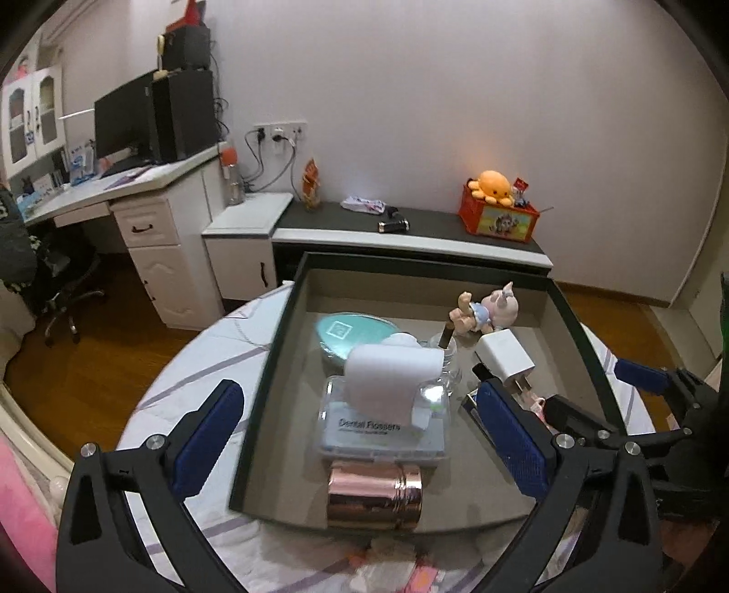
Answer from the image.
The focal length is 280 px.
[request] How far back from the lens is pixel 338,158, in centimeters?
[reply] 114.1cm
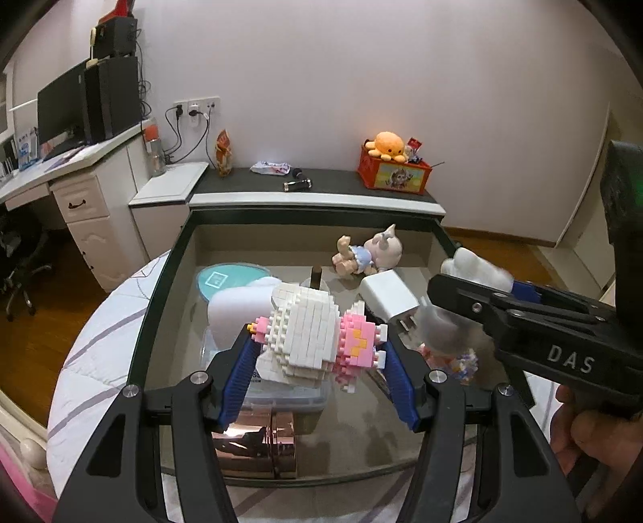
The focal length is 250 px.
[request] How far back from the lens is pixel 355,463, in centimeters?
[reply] 13.0cm
